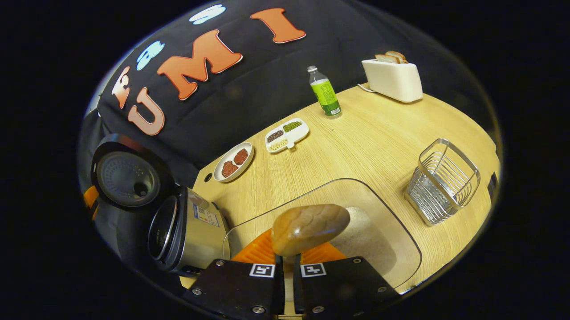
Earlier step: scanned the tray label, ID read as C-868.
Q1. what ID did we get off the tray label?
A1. The tray label ID was C-868.

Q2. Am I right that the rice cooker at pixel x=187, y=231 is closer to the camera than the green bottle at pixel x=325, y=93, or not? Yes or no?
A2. Yes.

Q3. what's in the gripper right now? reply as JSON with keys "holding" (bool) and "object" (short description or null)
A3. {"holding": true, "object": "brown rounded wooden-looking object"}

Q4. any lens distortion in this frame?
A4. Yes, strong fisheye distortion

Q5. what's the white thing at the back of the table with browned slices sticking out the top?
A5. It's a toaster with bread in it.

